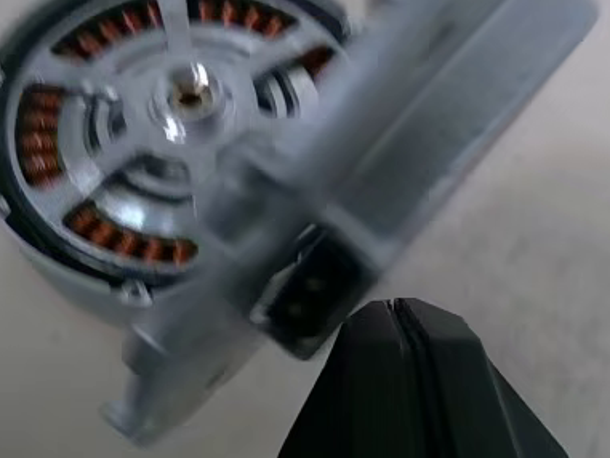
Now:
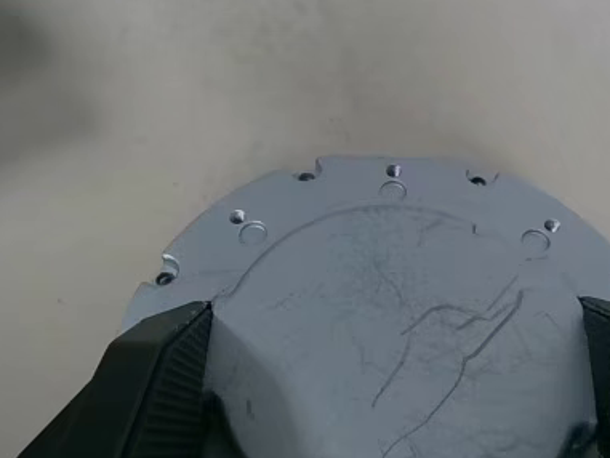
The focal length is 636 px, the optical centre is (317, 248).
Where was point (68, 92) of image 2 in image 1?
out of view
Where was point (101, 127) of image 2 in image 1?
out of view
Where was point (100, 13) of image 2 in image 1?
out of view
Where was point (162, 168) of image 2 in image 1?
out of view
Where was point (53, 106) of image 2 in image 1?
out of view
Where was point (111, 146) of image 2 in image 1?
out of view
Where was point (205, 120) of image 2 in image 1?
out of view
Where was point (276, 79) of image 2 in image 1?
out of view
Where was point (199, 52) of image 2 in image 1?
out of view
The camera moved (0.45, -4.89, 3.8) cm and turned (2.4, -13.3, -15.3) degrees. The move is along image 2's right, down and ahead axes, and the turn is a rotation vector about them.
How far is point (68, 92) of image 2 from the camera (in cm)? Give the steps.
In image 1: out of view, so can't triangulate
Depth ≈ 16.7 cm
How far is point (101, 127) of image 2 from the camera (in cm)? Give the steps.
In image 1: out of view, so can't triangulate
Depth ≈ 16.2 cm
